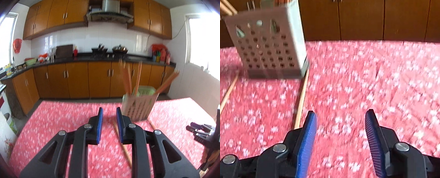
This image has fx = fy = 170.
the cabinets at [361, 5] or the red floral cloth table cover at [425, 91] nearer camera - the red floral cloth table cover
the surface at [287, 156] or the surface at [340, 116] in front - the surface at [287, 156]
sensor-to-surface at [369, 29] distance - 1417mm
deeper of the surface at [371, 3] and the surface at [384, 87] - the surface at [371, 3]
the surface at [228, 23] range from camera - 248mm
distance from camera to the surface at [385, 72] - 314mm
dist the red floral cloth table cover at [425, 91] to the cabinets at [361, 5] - 1217mm
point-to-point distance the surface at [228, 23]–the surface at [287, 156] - 273mm
